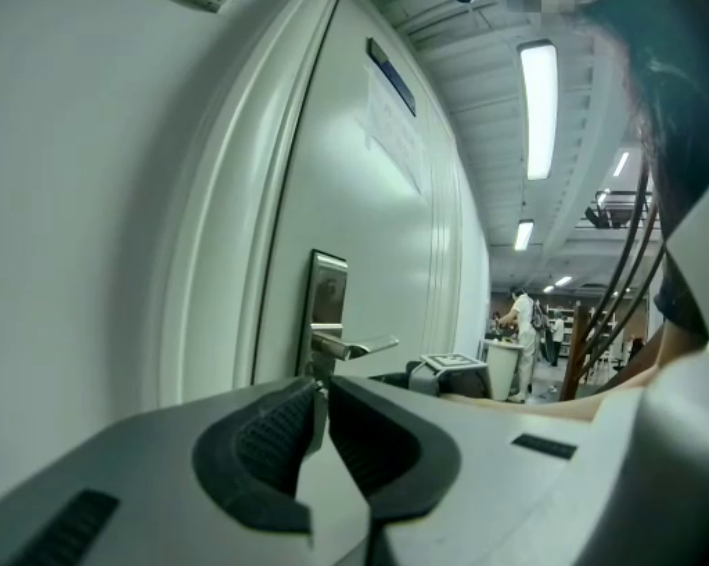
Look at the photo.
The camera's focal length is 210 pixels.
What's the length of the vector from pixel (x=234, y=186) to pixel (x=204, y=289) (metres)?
That's roughly 0.106 m.
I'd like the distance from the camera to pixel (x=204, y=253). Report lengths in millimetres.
Somewhere near 153 mm.
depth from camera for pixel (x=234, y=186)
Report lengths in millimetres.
Roughly 172 mm.
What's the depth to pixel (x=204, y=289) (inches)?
It's about 6.1 in away.
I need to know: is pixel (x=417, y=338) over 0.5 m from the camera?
Yes.
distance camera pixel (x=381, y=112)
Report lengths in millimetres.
Approximately 425 mm.
